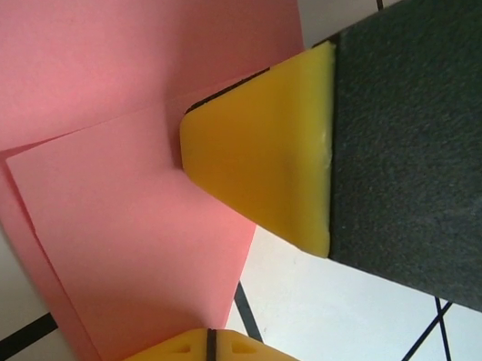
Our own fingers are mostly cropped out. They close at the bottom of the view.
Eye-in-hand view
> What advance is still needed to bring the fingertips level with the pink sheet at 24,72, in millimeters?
roughly 6mm
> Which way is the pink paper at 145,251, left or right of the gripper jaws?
left
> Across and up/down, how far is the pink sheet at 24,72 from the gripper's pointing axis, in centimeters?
left by 3.7cm, up by 6.7cm
